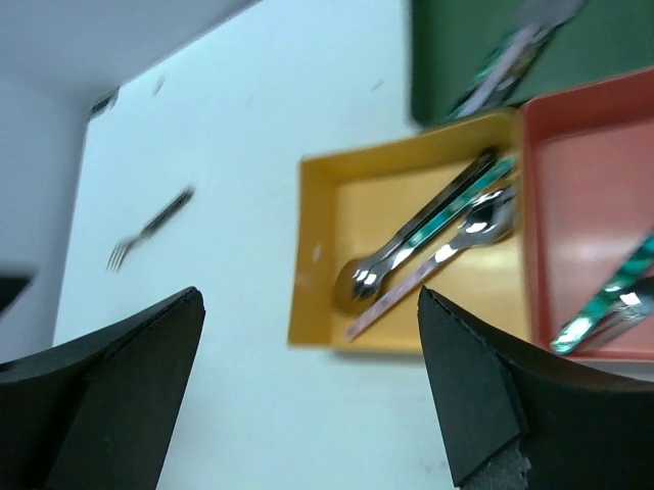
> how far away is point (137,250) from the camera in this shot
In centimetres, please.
Roughly 65.7 cm
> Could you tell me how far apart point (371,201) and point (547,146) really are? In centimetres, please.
Roughly 16.5 cm
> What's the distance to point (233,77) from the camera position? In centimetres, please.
Roughly 59.5 cm
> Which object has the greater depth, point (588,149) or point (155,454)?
Point (588,149)
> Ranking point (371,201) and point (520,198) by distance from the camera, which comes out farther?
Point (371,201)
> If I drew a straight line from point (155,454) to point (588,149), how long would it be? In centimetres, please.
Roughly 34.9 cm
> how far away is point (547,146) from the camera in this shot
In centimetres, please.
Roughly 32.8 cm
